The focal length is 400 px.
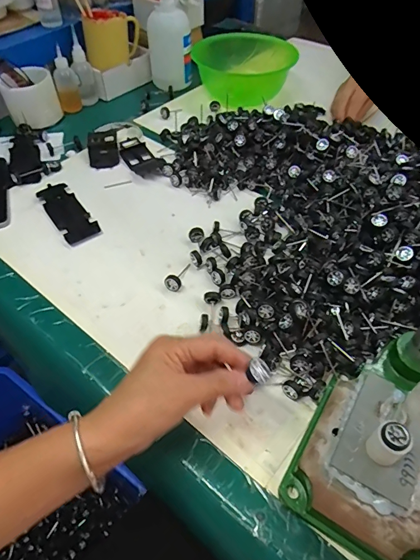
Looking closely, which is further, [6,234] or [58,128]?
[58,128]

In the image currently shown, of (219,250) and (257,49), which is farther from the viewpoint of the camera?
(257,49)

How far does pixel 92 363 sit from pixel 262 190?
34.5 cm

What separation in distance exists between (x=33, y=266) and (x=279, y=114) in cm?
45.1

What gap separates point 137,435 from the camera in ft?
0.971

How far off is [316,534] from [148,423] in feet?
0.552

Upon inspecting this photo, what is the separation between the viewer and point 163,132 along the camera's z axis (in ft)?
2.243

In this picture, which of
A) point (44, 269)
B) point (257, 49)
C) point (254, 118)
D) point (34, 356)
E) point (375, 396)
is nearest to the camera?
point (375, 396)

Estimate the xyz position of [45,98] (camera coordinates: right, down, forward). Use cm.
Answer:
(-28.7, -31.6, 69.8)

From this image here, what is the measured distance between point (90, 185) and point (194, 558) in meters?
0.547

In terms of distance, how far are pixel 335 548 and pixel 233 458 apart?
0.104 meters

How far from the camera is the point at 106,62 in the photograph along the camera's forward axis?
74.6 cm

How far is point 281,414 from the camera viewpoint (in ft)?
1.264

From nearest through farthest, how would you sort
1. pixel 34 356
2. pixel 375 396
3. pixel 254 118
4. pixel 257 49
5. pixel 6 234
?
1. pixel 375 396
2. pixel 6 234
3. pixel 254 118
4. pixel 257 49
5. pixel 34 356

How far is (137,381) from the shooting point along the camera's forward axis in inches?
11.99

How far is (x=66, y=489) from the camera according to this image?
300 mm

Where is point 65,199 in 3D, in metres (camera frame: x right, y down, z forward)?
(-0.209, -0.116, 0.579)

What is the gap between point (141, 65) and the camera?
2.581 feet

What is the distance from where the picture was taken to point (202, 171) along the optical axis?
609mm

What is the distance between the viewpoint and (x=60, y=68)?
70.4cm

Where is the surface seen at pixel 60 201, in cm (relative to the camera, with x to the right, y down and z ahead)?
(-21.5, -11.4, 57.7)

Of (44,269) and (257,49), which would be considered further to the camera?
(257,49)

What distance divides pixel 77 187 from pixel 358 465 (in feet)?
1.707
